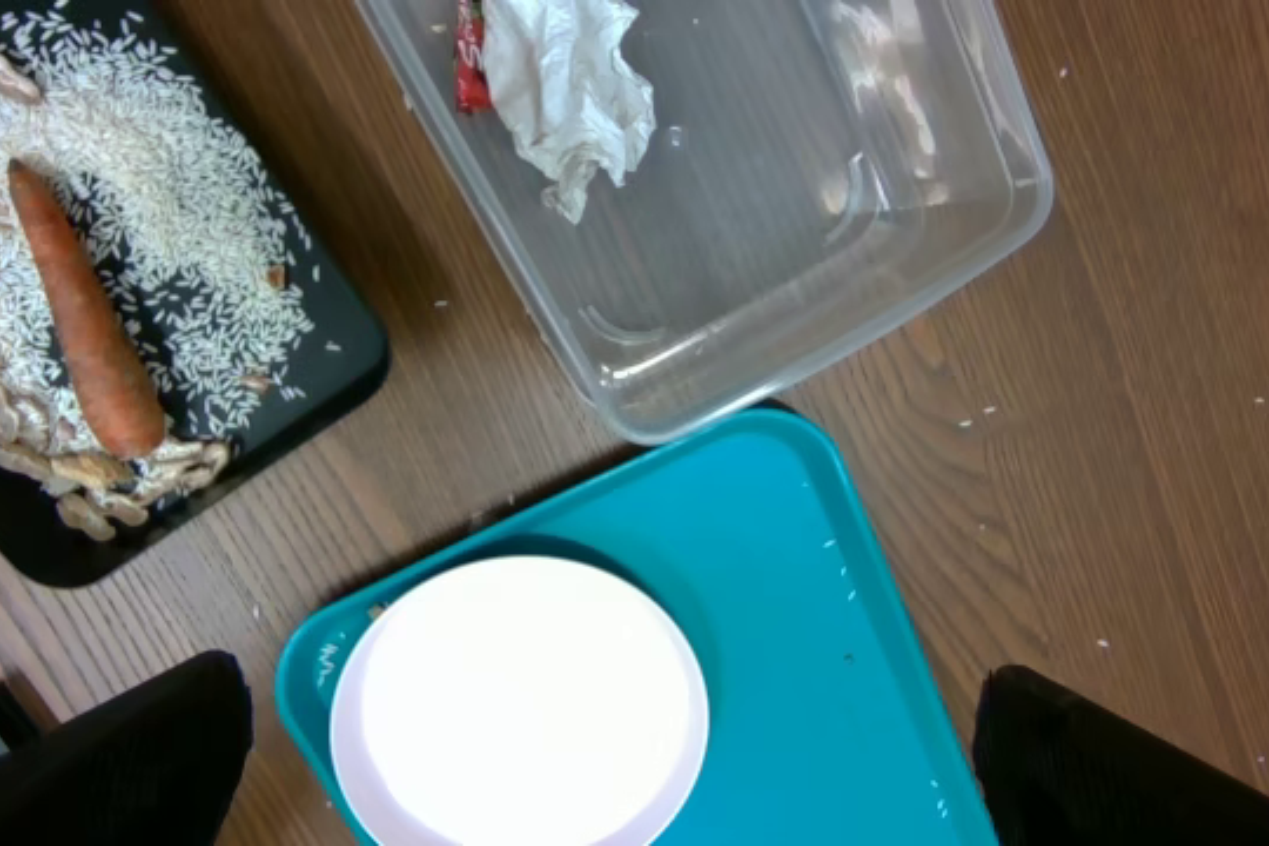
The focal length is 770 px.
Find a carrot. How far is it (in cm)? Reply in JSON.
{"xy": [109, 377], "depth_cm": 31.1}
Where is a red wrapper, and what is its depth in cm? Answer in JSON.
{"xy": [475, 102], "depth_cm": 32.1}
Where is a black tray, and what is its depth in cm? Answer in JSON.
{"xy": [52, 553], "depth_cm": 33.6}
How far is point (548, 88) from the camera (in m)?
0.291
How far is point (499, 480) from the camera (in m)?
0.371
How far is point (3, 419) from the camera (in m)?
0.328
